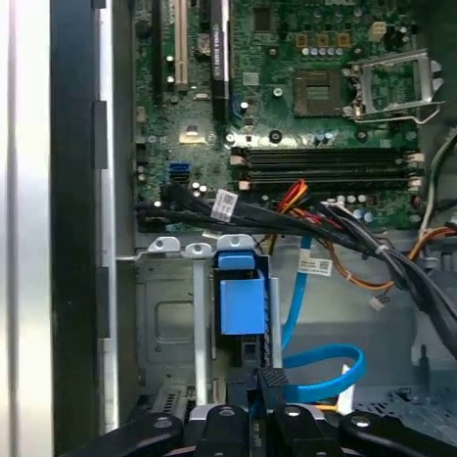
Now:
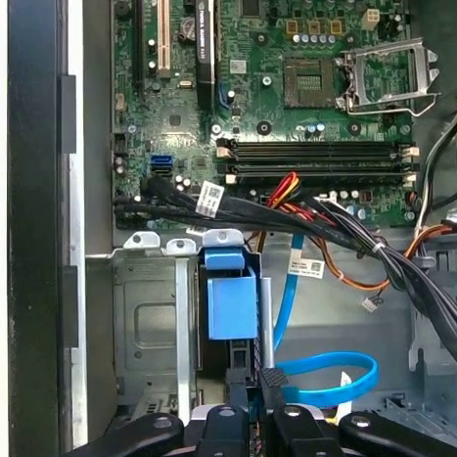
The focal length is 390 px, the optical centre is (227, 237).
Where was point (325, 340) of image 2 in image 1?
[334, 336]
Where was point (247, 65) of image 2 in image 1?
[259, 77]
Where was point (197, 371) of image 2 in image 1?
[212, 363]
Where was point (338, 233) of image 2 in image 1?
[344, 236]
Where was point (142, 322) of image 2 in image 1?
[162, 318]
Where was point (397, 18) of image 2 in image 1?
[403, 29]
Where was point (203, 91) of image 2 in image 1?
[217, 105]
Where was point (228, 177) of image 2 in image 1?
[241, 183]
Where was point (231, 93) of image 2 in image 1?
[244, 104]
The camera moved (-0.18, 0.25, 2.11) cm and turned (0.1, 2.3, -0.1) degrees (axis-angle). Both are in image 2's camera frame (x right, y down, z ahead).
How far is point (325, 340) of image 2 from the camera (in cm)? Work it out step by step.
Match in image 1: (334, 336)
Lens distortion: small
With the camera's turn undone = (334, 336) rotated by (-0.1, -2.3, 0.1) degrees = (317, 336)
Parallax in x = 317 - 325 = -8 px, too small to triangulate
Depth by eye: about 32.6 cm
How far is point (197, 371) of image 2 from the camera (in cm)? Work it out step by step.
Match in image 1: (212, 363)
Lens distortion: small
With the camera's turn undone = (212, 363) rotated by (-0.1, -2.3, 0.1) degrees = (196, 364)
Parallax in y = 364 - 371 = -7 px, too small to triangulate
Depth by eye: about 16.5 cm
